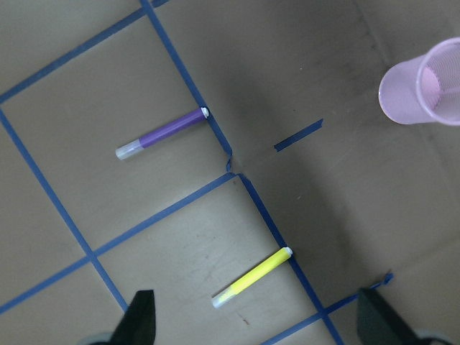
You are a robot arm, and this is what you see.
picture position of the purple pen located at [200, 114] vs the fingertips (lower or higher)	higher
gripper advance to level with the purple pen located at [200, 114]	287 millimetres
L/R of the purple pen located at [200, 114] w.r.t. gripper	left
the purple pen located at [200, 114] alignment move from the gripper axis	54 millimetres left and 106 millimetres up
